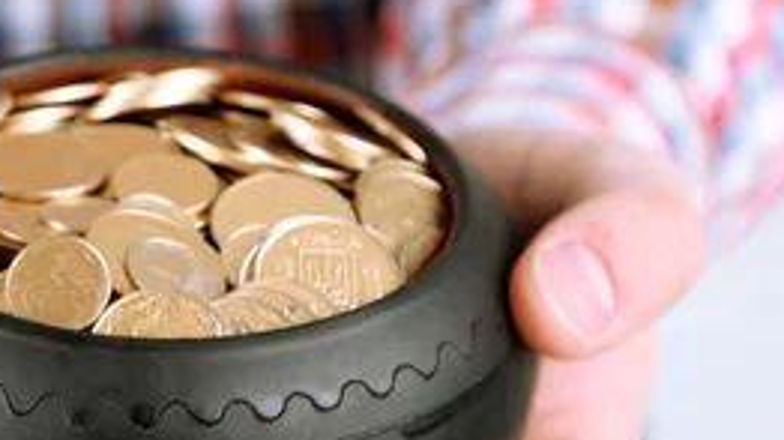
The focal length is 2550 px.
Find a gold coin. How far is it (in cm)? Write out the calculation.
Location: (276, 202)
Opposite edges: (213, 211), (342, 196)
Size in pixels = sqrt((342 - 213)^2 + (211 - 196)^2) = 130 px
Actual size: about 2.5 cm
Distance from the camera = focal length * actual size / size in pixels = 2550 * 2.5 / 130 = 49.0 cm
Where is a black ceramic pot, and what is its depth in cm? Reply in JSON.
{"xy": [166, 420], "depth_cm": 45.0}
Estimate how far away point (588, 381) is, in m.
0.55
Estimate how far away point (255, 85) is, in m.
0.52
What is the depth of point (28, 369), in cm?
45.4
